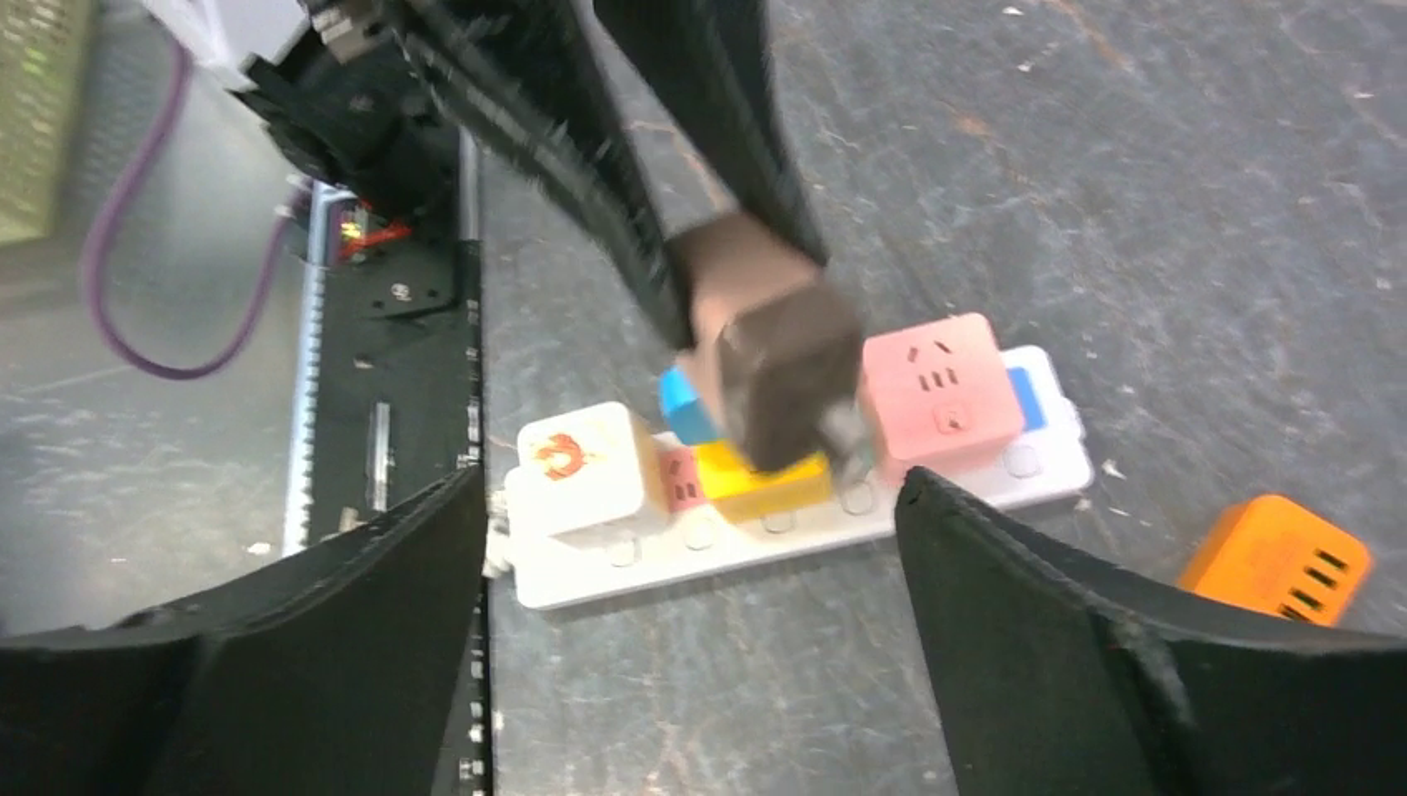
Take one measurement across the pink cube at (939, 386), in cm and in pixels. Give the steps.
Physical size ≈ 6.3 cm
Edges: (923, 323), (958, 459)
Size in pixels = sqrt((958 - 923)^2 + (459 - 323)^2) = 140 px
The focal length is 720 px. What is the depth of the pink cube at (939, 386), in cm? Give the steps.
Distance from the camera = focal length * physical size / size in pixels = 720 * 6.3 / 140 = 32.4 cm
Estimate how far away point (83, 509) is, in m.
0.48
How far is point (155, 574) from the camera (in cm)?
45.4
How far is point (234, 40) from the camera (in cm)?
35.2
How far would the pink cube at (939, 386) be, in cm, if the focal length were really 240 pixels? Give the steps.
Distance from the camera = focal length * physical size / size in pixels = 240 * 6.3 / 140 = 10.8 cm
